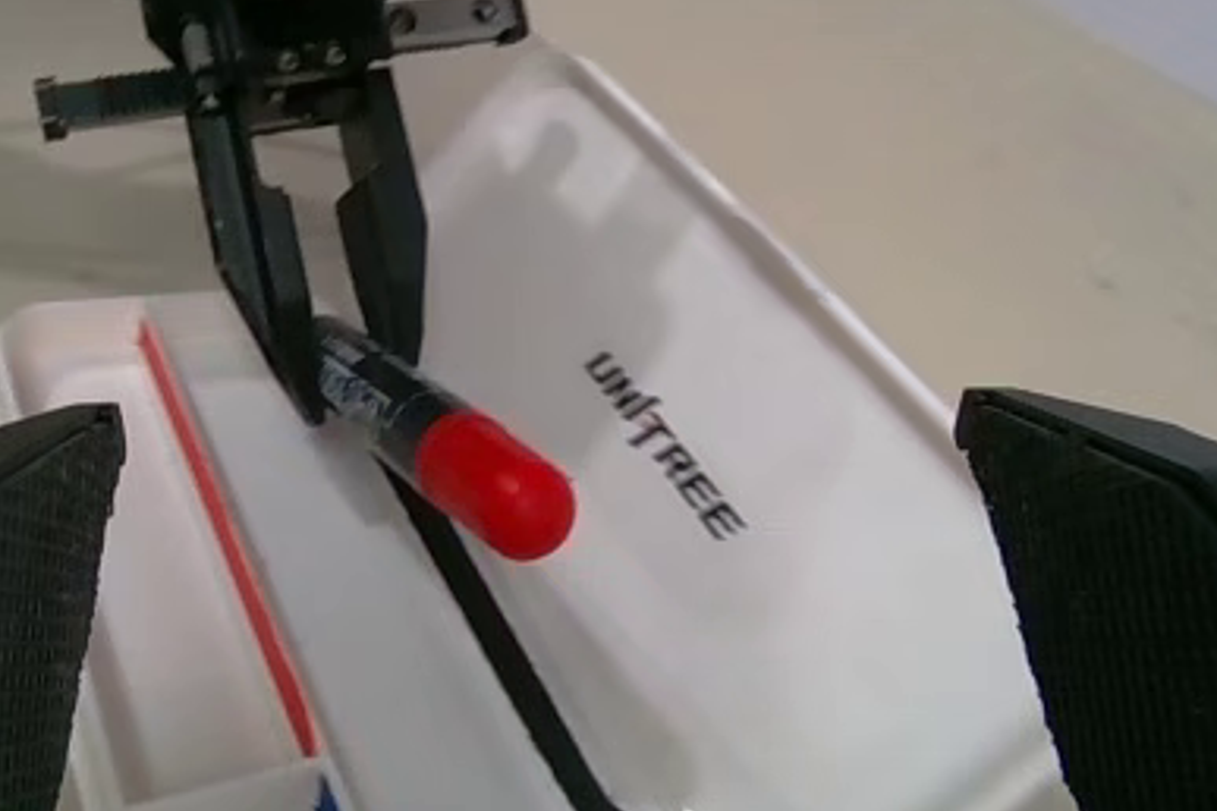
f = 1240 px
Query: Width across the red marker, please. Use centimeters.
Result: 1.7 cm.
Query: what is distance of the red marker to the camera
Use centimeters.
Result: 21.7 cm.
